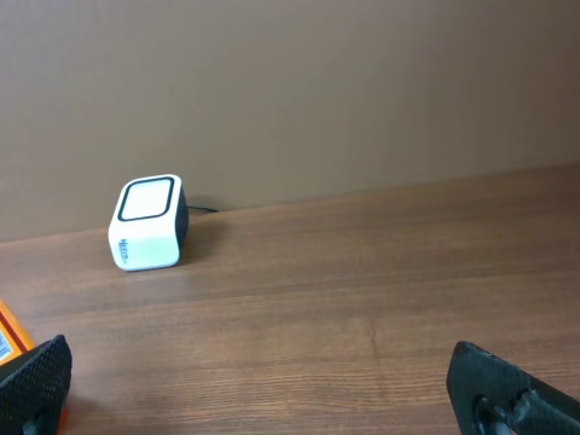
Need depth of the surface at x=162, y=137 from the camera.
582 mm
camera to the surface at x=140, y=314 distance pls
419 mm
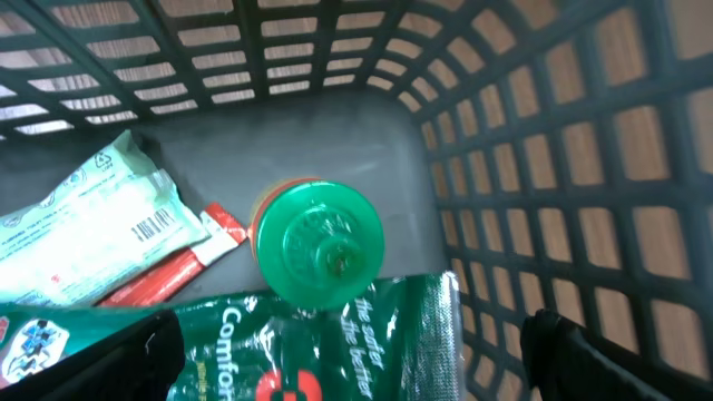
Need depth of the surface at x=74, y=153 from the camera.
237 mm
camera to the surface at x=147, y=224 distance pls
216 mm
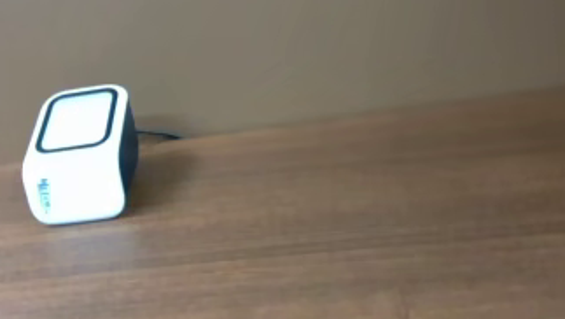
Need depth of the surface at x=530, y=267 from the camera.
384 mm
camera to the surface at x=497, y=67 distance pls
621 mm
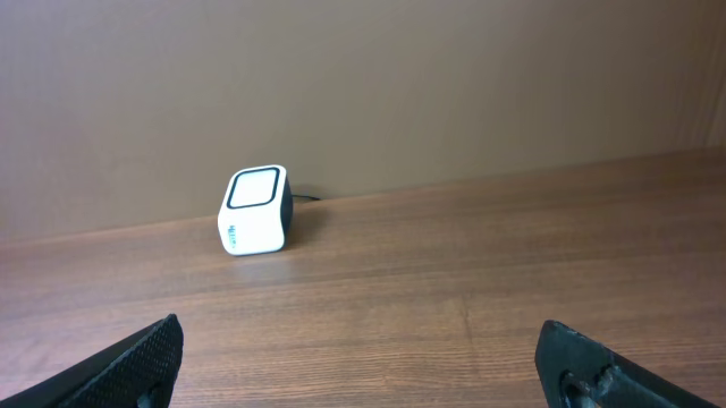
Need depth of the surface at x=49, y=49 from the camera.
548 mm
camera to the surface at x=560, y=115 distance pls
574 mm
